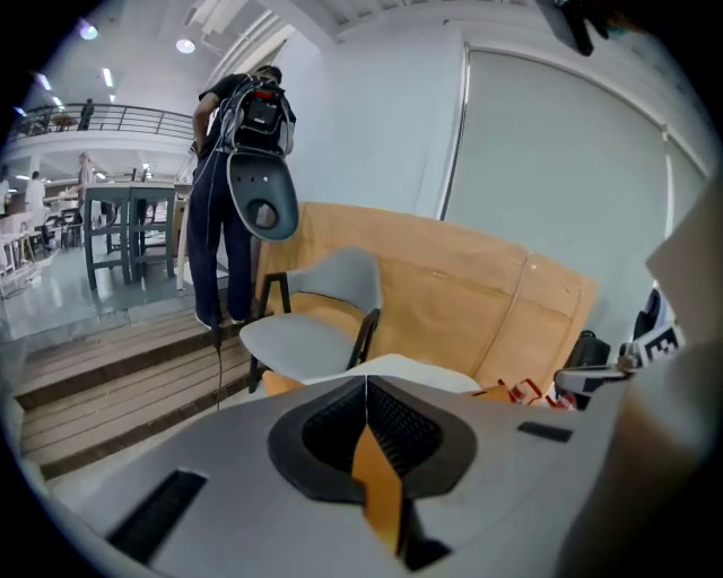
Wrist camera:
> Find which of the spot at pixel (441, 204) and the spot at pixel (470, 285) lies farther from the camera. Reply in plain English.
The spot at pixel (441, 204) lies farther out.
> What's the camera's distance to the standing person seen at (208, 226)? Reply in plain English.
That's 648 mm.
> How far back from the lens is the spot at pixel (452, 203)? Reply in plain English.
807 mm from the camera.
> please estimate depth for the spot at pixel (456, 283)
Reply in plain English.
675 mm or so.
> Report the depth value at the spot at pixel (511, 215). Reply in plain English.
672 mm, roughly.
